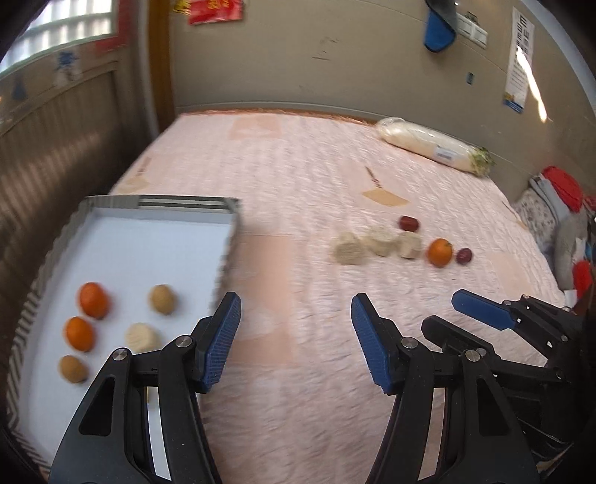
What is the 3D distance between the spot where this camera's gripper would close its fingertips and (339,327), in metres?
0.07

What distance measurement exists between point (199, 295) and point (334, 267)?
0.13 meters

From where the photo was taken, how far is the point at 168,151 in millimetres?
359

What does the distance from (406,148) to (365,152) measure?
120 mm

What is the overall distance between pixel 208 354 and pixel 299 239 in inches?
7.15

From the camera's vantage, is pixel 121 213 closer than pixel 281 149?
Yes

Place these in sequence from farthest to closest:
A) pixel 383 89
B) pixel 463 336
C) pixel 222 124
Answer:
pixel 383 89 → pixel 222 124 → pixel 463 336

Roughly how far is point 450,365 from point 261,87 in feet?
2.49

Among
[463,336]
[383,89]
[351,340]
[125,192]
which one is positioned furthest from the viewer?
[383,89]

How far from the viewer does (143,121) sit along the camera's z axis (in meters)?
0.50

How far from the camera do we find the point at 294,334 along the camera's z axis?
0.576 ft

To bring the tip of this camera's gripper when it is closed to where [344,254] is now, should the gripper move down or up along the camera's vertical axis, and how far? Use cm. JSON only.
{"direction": "up", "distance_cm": 2.4}

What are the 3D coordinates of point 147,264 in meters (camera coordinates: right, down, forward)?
(-0.150, 0.021, 0.199)

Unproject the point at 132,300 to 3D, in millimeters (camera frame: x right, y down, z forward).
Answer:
(-152, 53, 171)

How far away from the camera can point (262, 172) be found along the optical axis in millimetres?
322

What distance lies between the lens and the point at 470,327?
0.605 feet

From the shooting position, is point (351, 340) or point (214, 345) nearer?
point (214, 345)

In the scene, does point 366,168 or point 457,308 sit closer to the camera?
point 457,308

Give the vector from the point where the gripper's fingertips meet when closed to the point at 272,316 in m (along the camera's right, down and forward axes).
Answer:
(-0.018, 0.026, 0.054)

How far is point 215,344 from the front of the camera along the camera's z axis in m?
0.08

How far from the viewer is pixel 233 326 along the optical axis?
10.7 cm

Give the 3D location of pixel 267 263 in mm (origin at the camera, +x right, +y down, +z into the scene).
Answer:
(-26, 19, 219)

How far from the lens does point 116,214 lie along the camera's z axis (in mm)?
229

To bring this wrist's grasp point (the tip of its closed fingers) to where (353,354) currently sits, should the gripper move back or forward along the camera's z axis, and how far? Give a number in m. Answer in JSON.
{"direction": "forward", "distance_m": 0.036}

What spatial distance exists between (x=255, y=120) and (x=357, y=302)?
0.49 meters

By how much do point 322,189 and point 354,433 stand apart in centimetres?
28.4

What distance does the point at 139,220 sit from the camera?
0.769 feet
